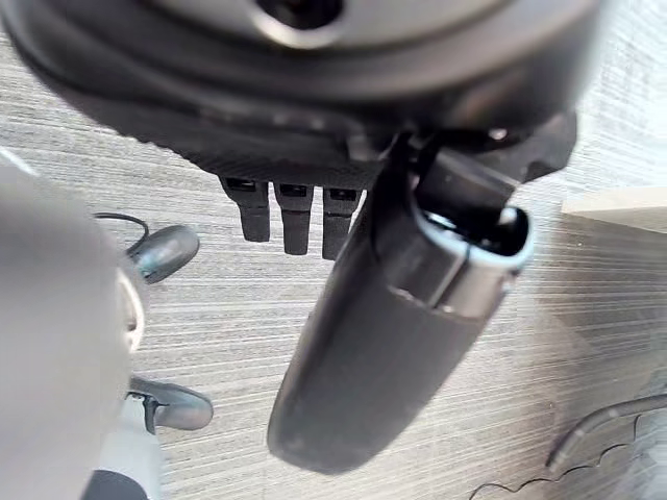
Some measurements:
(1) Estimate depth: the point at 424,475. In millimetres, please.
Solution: About 862 mm
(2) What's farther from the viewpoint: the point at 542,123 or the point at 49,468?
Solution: The point at 49,468
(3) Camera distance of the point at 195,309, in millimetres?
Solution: About 493 mm
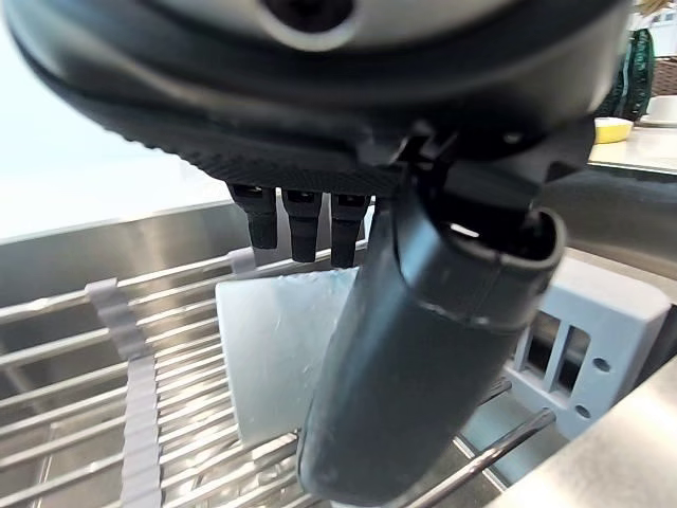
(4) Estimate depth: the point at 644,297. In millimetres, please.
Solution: About 143 mm
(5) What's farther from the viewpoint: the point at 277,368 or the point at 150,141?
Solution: The point at 277,368
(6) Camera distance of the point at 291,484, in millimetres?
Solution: About 141 mm
